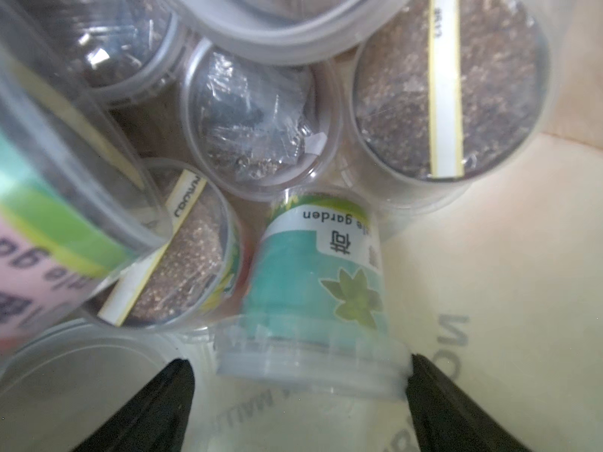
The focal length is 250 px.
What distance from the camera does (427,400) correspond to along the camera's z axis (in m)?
0.081

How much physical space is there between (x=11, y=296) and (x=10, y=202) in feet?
0.066

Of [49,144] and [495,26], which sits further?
[495,26]

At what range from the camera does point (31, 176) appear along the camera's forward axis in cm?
4.8

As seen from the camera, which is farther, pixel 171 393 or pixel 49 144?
pixel 171 393

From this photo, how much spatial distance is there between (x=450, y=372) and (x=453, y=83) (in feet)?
0.419

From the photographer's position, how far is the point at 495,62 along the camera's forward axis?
76 mm

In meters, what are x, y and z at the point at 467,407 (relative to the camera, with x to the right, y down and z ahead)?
(0.045, 0.045, 0.068)

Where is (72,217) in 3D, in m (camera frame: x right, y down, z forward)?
(-0.051, -0.002, 0.055)

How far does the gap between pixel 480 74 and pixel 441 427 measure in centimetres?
9.9

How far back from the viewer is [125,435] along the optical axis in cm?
6.0

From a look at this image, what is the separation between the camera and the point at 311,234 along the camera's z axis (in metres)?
0.094

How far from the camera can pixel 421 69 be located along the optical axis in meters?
0.079

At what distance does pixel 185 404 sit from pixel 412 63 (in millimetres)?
132

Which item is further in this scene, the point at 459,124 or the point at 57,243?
the point at 459,124

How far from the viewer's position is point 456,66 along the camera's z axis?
77 mm

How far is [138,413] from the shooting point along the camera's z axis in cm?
6.6
